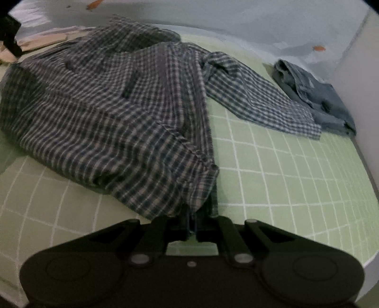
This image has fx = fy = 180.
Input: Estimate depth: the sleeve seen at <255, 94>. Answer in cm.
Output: 28.3 cm
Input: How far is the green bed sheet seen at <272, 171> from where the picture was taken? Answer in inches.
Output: 8.8 in
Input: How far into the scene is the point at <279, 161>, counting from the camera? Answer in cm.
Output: 23.9 cm
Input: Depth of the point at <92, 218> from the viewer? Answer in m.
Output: 0.137 m
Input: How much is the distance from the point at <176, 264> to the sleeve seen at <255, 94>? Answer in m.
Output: 0.303 m
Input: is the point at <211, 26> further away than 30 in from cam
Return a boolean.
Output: false
